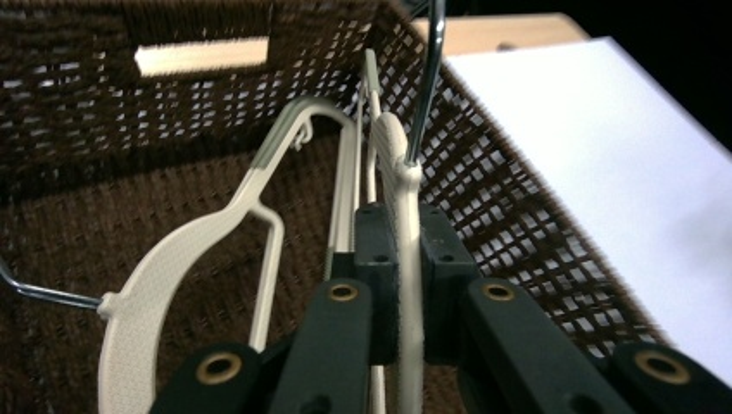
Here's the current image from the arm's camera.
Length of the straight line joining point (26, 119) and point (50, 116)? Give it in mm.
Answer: Approximately 10 millimetres.
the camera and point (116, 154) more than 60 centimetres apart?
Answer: no
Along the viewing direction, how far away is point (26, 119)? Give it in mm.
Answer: It's 198 millimetres away.
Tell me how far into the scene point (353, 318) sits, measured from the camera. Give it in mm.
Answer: The camera is 64 millimetres from point (353, 318).
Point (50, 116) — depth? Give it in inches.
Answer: Around 8.0 inches.
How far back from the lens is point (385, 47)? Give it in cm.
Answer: Looks like 27.2 centimetres.
